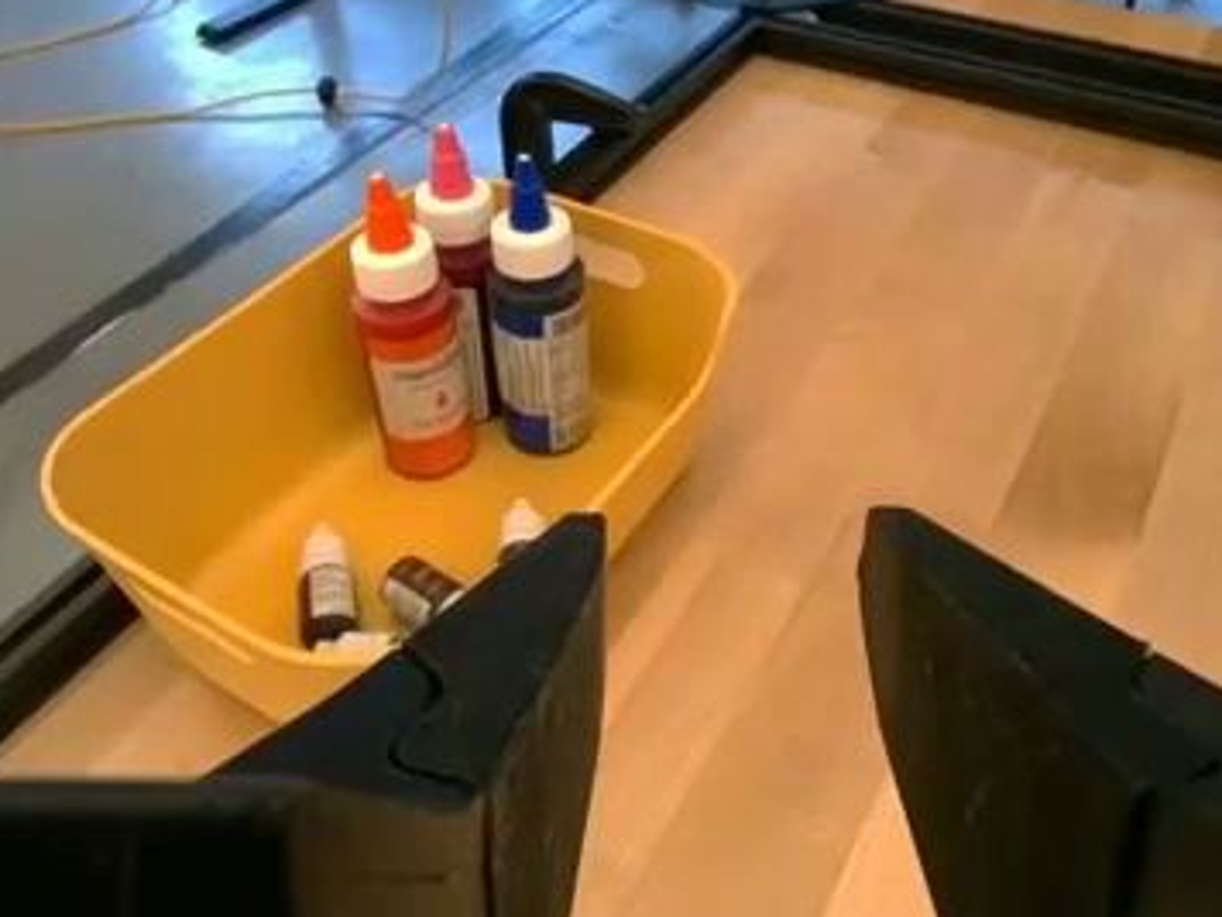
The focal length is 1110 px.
<question>Does the red bottle near (403, 293) span more than 1.6 centimetres in width? Write 1 for yes and 0 for no.</question>
<answer>1</answer>
<question>When the red bottle near (403, 293) is moved to the yellow plastic bin near (217, 455), does it go right or left in the photo?</question>
<answer>Left.</answer>
<question>Pretend the robot grabs the small vial near (410, 578) and brings it to the yellow plastic bin near (217, 455). Does the gripper carry it left or right in the frame?</question>
<answer>Left.</answer>
<question>Say whether the yellow plastic bin near (217, 455) appears up or down from the red bottle near (403, 293) in the image.</question>
<answer>Down.</answer>
<question>For moving the red bottle near (403, 293) to the small vial near (410, 578), state the direction in the image: up or down.</question>
<answer>Down.</answer>
